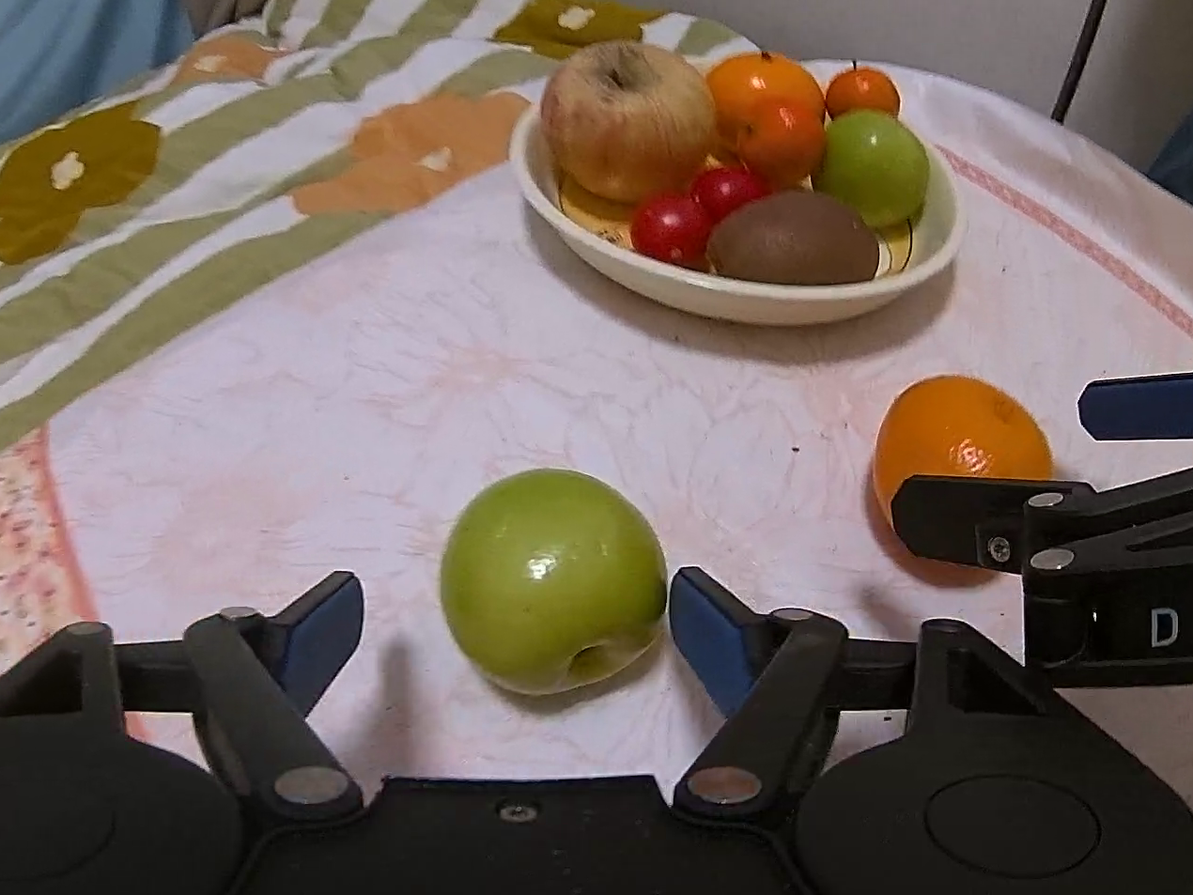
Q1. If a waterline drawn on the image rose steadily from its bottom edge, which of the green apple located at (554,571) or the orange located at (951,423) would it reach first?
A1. the green apple

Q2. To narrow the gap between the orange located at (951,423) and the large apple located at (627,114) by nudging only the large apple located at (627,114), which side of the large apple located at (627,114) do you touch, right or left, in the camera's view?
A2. left

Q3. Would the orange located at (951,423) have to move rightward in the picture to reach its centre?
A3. no

